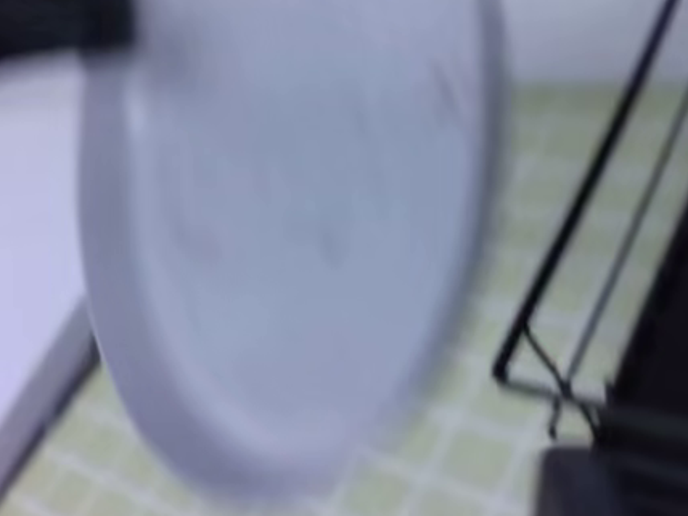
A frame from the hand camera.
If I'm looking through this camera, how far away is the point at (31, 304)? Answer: 803mm
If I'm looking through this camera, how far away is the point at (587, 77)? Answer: 677mm
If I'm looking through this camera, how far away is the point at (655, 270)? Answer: 550mm
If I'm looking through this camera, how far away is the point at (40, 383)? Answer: 753mm
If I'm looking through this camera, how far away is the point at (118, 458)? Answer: 687mm
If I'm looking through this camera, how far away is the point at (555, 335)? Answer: 568mm
